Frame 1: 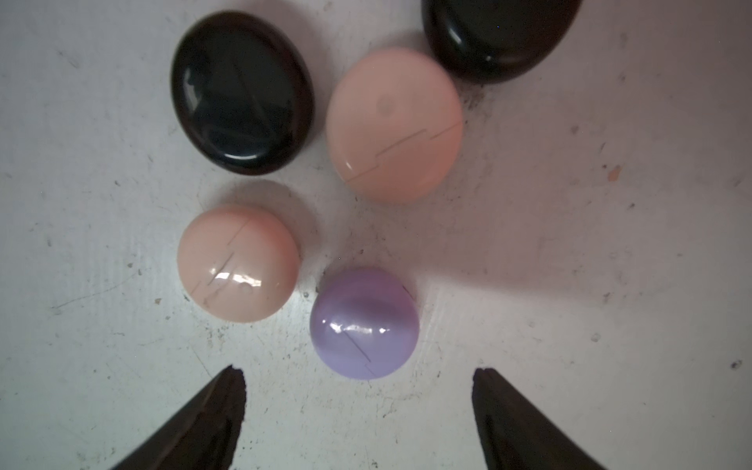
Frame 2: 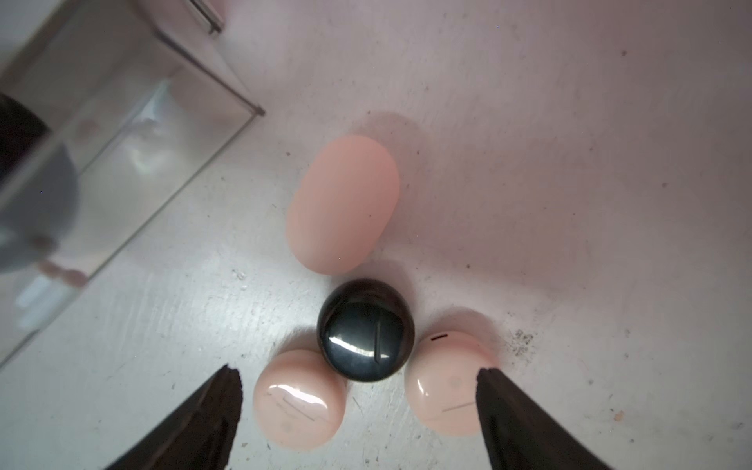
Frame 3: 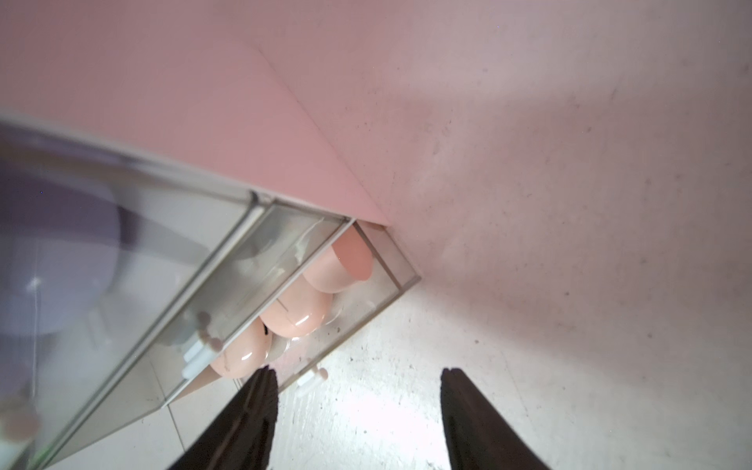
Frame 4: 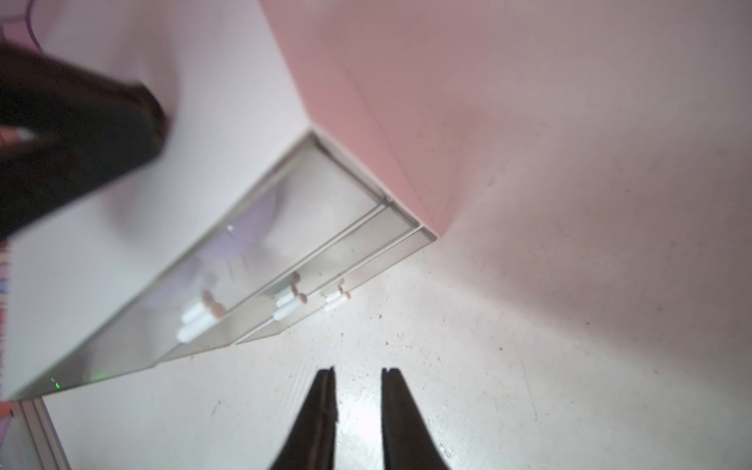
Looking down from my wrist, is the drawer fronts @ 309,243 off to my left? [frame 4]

yes

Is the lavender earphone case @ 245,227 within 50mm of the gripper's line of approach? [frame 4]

no

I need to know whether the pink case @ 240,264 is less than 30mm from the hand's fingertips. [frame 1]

no

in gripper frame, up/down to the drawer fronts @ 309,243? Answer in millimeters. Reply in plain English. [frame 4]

About 37mm up.

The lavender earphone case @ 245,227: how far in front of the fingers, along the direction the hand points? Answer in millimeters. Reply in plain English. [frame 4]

11mm ahead.

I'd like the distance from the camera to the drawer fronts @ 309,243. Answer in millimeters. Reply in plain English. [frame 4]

Around 108mm.

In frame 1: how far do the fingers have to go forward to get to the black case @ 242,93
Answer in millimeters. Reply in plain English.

Something like 37mm.

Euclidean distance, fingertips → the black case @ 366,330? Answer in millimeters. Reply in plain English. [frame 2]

Estimated at 35mm.

